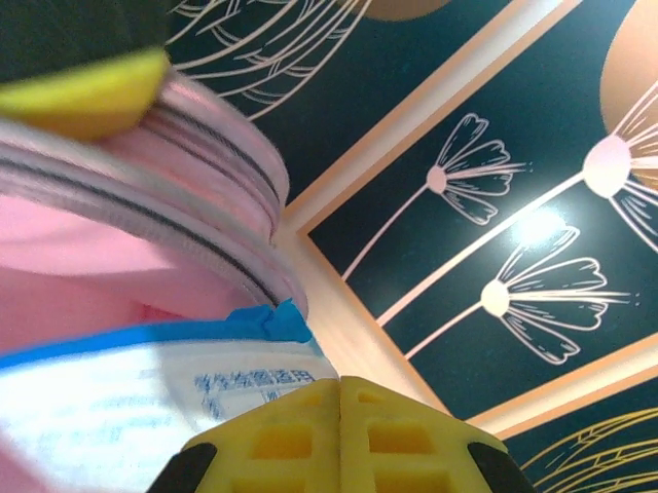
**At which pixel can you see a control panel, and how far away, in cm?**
No control panel in view, so I can't say.

**Give me the direct distance from point x=29, y=30 to point x=338, y=186. Use cm. Use a full sentence.**
The segment joining point x=29, y=30 and point x=338, y=186 has a length of 42.4 centimetres.

**Locate a dark wall panel with one point.**
x=535, y=229

